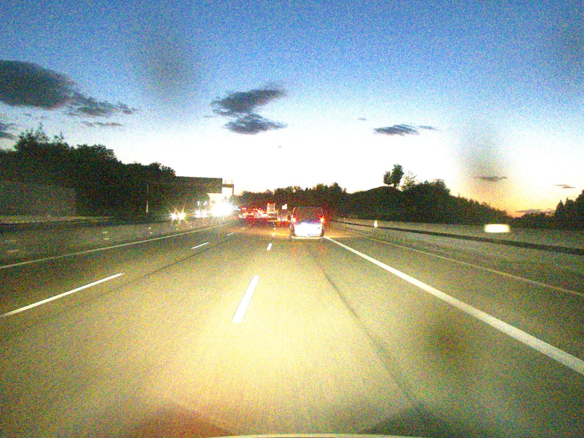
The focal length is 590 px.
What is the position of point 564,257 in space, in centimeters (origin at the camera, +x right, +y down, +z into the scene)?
(649, 88, 1404)

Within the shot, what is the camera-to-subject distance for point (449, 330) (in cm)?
811

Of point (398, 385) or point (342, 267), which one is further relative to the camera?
point (342, 267)

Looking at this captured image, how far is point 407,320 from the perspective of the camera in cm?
890

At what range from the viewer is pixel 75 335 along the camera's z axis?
24.8 ft

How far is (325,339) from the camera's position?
24.8ft

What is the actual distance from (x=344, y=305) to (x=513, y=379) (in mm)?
4855

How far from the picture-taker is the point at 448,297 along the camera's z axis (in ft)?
37.6

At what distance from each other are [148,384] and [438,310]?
5795mm

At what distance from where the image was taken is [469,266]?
59.7 feet

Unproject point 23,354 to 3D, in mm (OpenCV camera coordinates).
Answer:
(-2961, 1433, 6525)

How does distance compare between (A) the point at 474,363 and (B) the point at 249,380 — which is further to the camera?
(A) the point at 474,363

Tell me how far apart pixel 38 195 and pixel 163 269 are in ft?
191

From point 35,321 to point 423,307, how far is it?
6.21 meters

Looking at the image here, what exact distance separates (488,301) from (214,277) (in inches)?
265

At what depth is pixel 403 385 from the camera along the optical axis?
214 inches

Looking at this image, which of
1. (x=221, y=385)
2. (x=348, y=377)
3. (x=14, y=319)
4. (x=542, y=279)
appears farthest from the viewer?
(x=542, y=279)

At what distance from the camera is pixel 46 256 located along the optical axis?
21.2 m

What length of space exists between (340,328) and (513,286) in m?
6.66

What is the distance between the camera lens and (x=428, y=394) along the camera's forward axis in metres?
5.17

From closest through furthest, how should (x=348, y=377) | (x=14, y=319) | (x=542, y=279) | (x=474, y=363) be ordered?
(x=348, y=377) → (x=474, y=363) → (x=14, y=319) → (x=542, y=279)

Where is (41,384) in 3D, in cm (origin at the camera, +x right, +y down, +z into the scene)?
(-229, 144, 539)

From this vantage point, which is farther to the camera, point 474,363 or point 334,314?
point 334,314
